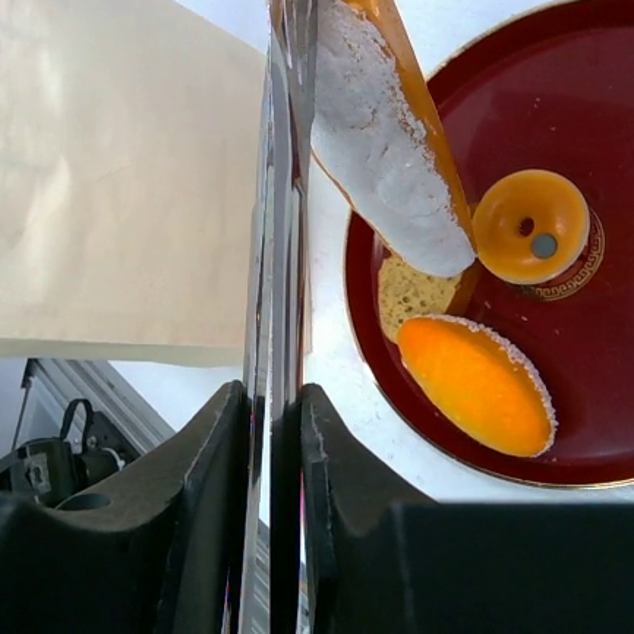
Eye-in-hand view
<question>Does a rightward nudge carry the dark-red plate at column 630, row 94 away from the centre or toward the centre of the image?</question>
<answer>Away from the centre.</answer>
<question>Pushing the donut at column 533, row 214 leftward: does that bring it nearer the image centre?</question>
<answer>Yes.</answer>
